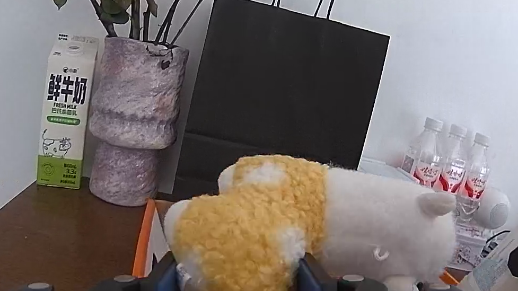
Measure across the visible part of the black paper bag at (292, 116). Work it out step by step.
Real size ≈ 24.9 cm
Endpoints: (193, 94), (366, 133)
Apparent size = √((366 − 193)² + (133 − 94)²) = 177 px
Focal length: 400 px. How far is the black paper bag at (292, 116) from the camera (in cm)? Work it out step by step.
Distance = focal length × real size ÷ apparent size = 400 × 24.9 ÷ 177 = 56.3 cm
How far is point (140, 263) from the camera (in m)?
0.30
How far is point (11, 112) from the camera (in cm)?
63.7
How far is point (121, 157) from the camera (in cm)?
55.3
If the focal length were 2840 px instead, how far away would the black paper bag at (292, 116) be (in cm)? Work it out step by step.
Distance = focal length × real size ÷ apparent size = 2840 × 24.9 ÷ 177 = 399.5 cm
